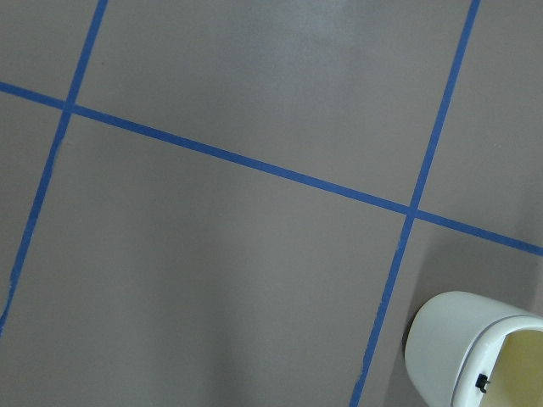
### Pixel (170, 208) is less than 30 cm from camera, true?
No.

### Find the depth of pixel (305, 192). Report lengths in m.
About 0.446 m.

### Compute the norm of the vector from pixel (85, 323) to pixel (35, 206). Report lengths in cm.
About 13.9 cm.

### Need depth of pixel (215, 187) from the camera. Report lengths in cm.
About 43.9 cm.

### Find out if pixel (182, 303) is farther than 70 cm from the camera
No.

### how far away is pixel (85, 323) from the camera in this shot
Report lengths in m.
About 0.431 m.

